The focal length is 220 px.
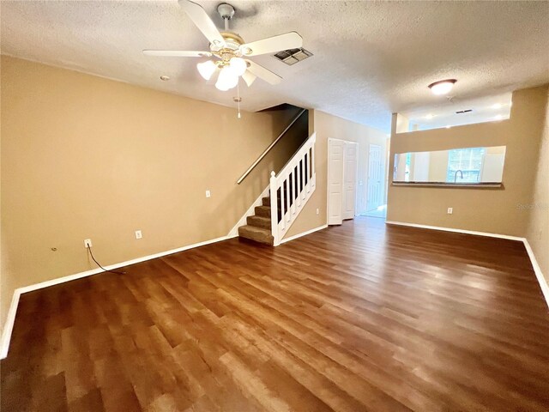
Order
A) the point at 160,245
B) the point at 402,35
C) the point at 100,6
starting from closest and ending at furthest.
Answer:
the point at 100,6, the point at 402,35, the point at 160,245

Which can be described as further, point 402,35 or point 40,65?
point 40,65

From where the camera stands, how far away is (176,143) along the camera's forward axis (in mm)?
3445

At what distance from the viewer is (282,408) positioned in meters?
1.19

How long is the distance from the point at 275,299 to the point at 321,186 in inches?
119

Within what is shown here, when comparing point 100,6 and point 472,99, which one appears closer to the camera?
point 100,6

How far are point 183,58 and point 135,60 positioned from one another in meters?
0.53

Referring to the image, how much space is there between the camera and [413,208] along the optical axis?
485 cm

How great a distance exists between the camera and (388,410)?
1.16 m

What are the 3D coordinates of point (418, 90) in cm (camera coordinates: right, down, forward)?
(223, -179, 337)

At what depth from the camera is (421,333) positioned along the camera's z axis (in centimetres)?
170

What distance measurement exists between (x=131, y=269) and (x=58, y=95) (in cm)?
224

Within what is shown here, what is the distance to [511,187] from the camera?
371 centimetres

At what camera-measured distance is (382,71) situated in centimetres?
268

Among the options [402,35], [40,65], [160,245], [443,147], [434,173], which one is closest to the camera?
[402,35]

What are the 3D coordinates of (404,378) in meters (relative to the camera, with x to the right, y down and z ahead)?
(0.80, 1.06, 1.33)

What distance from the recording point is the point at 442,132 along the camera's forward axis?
4.34 metres

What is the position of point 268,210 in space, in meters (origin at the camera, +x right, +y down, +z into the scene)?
(-0.13, 0.09, 4.29)

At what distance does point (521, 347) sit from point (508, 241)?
305cm

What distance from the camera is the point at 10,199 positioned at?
230cm

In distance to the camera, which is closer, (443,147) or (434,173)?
(443,147)

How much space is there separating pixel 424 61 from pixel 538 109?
2.59 meters

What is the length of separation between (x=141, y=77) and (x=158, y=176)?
1.31 meters
